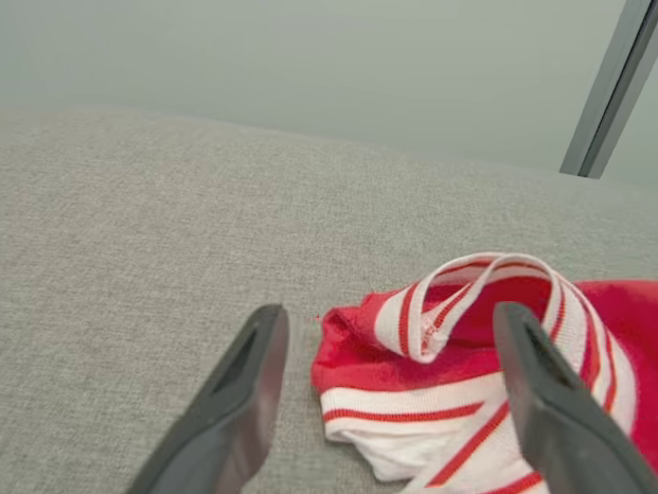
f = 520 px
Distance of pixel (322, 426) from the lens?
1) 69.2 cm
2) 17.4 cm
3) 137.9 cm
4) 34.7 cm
2)
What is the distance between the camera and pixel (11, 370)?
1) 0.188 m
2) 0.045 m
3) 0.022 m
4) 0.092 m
1)
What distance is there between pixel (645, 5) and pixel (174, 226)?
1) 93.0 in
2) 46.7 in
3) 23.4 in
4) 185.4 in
3)
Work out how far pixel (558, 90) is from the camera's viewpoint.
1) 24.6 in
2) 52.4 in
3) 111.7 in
1)
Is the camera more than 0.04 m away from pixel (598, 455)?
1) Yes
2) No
1)
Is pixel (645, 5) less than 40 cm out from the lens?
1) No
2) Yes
1)
